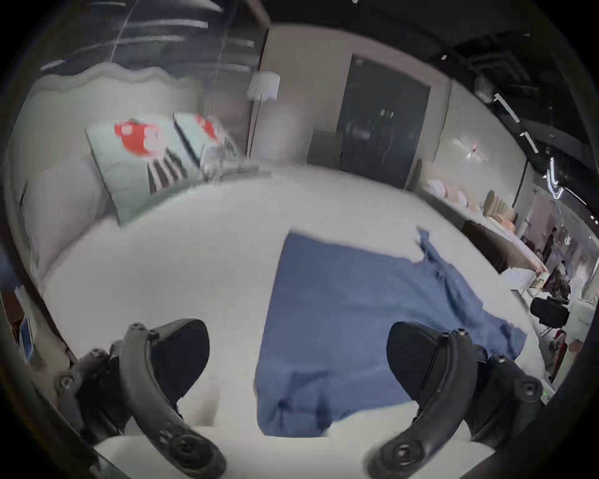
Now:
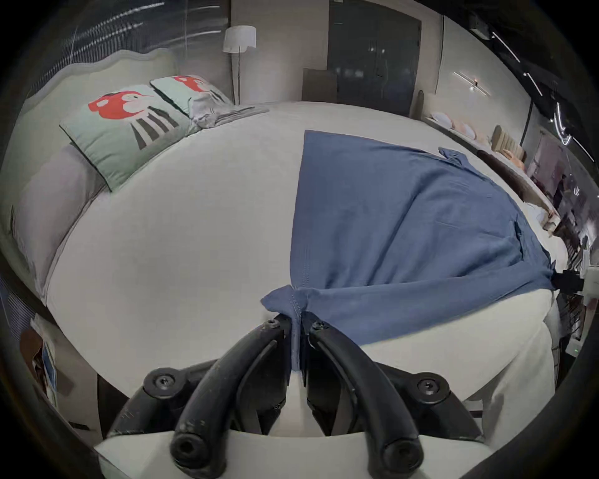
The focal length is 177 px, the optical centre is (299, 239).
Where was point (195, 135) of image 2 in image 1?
[200, 188]
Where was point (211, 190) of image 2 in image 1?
[201, 263]
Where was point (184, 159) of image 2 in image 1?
[185, 217]
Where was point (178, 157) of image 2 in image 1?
[181, 212]
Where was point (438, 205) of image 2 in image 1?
[384, 302]
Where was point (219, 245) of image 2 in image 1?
[200, 315]
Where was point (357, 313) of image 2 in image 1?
[282, 381]
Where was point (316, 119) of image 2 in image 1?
[308, 195]
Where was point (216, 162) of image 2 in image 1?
[210, 233]
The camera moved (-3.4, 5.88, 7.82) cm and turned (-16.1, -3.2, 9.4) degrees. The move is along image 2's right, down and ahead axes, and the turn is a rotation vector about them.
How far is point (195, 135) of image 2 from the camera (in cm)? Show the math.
Same point in image 1: (200, 188)
Lens distortion: too large to triangulate
Estimated depth ≈ 46.7 cm
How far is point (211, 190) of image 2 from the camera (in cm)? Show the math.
Same point in image 1: (201, 263)
Lens distortion: too large to triangulate
Estimated depth ≈ 23.2 cm
